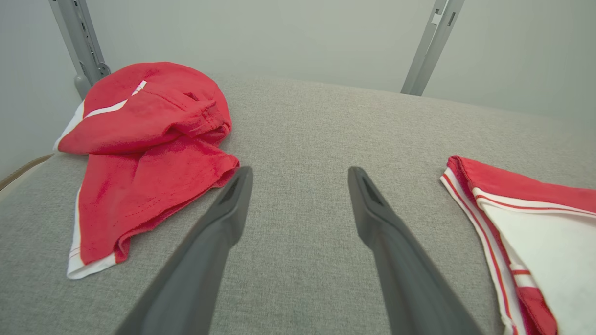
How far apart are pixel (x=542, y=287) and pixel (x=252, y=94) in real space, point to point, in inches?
15.1
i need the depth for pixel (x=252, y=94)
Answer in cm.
37.3
